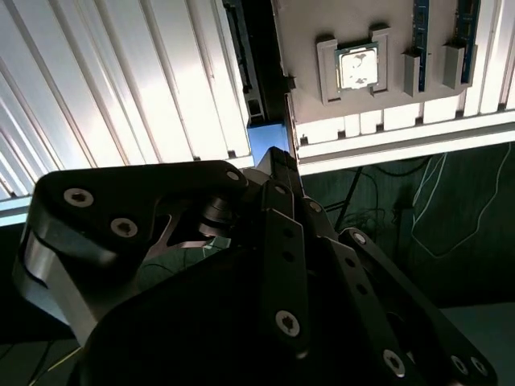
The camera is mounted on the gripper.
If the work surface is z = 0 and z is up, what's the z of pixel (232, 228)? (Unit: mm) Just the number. 232
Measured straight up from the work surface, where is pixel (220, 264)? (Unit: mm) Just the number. 261
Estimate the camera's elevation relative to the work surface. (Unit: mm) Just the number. 321
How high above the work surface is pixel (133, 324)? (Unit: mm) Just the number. 284
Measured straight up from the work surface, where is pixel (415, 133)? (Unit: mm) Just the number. 0
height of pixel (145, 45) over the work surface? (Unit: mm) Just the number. 0
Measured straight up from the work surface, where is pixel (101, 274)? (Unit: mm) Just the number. 270
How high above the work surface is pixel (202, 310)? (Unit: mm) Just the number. 276
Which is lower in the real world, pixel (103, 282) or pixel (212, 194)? pixel (212, 194)
